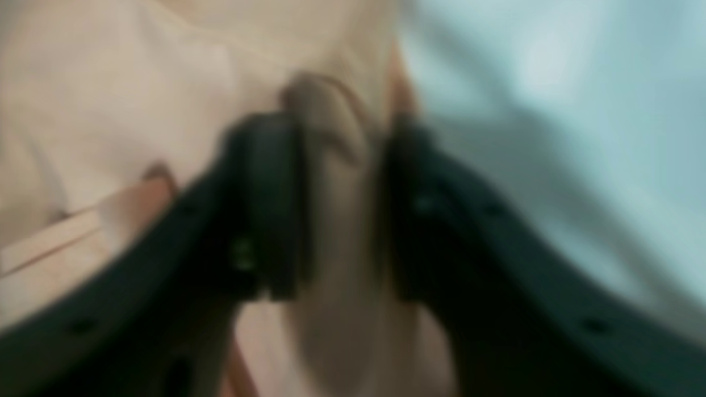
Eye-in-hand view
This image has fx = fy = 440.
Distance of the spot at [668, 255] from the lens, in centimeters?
10.4 centimeters
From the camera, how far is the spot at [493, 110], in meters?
0.116 meters
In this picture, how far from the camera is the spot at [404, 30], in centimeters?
11.2 centimeters
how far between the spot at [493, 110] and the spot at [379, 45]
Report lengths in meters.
0.034 meters
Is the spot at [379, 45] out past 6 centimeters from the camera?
yes
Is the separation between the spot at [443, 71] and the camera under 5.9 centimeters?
no
